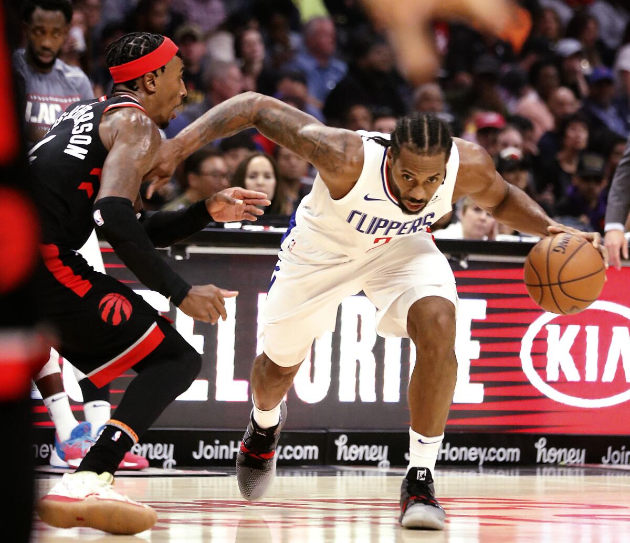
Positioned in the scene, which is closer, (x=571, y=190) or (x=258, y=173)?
(x=258, y=173)

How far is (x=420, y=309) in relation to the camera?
8094mm

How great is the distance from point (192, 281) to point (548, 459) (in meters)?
2.60

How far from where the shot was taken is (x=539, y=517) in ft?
26.9

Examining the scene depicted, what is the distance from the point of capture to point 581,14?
1023 inches

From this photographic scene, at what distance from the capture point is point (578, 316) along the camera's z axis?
12336mm

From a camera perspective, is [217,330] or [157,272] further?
[217,330]

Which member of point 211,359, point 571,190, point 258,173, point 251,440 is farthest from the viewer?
point 571,190

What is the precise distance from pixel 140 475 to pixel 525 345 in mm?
2902

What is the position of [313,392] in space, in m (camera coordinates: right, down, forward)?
(-0.01, 0.71, 11.53)

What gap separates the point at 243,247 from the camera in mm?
11430

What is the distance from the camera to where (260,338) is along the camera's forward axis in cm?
939

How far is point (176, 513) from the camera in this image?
7.81 m

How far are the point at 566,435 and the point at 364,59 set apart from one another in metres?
9.88

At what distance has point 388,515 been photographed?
8211 millimetres

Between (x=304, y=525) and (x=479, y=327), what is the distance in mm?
4775

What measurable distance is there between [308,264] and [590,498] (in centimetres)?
200

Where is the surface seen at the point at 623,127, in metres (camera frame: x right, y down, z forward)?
(3.69, -1.72, 23.67)

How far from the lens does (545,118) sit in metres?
22.6

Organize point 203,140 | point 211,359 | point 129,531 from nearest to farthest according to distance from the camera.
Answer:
point 129,531, point 203,140, point 211,359

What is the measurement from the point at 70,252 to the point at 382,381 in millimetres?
4725

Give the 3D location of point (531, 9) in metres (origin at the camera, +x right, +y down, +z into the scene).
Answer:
(2.83, -3.44, 26.00)
